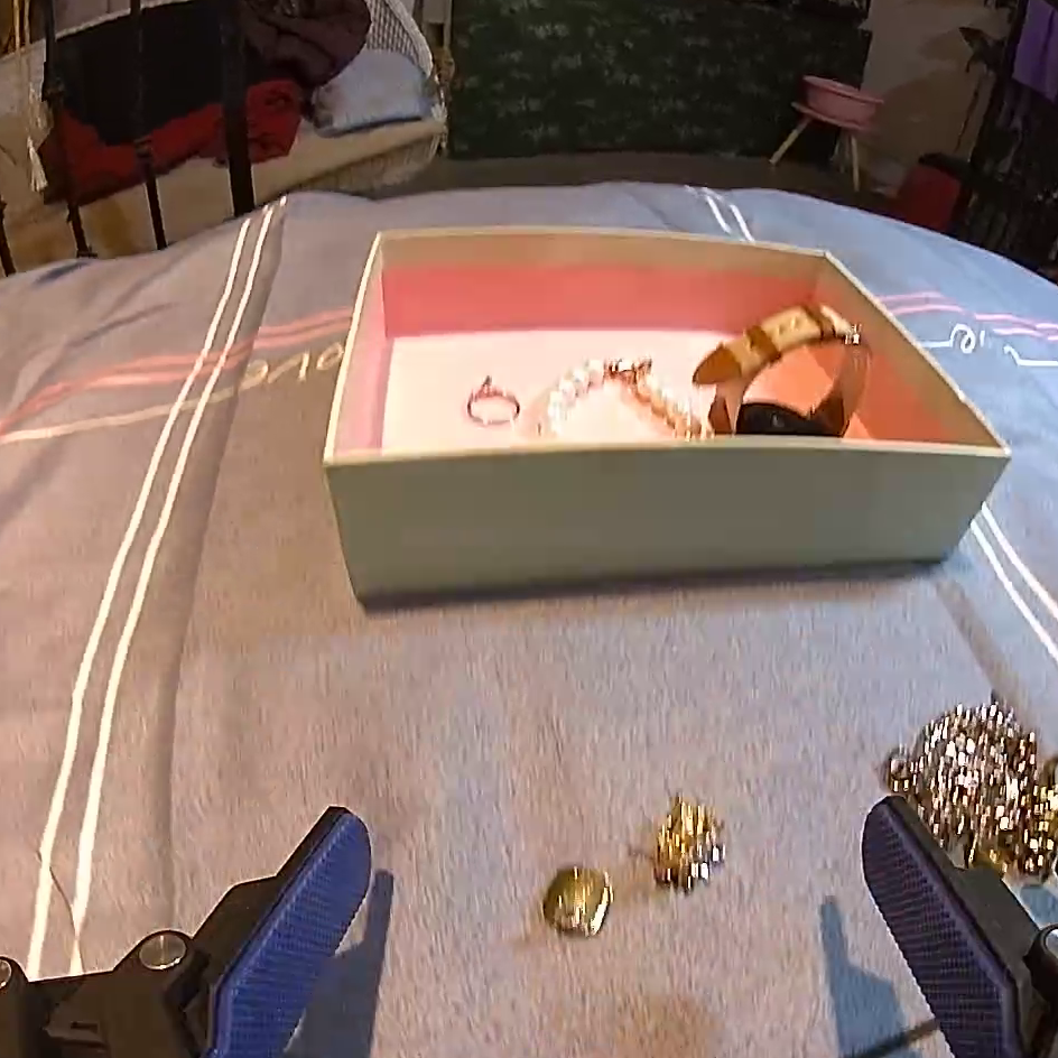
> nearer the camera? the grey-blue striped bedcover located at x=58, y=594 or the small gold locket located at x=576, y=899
Looks like the small gold locket.
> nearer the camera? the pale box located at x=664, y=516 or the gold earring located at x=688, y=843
Looks like the gold earring.
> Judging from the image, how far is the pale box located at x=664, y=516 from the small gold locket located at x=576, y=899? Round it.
roughly 10 cm
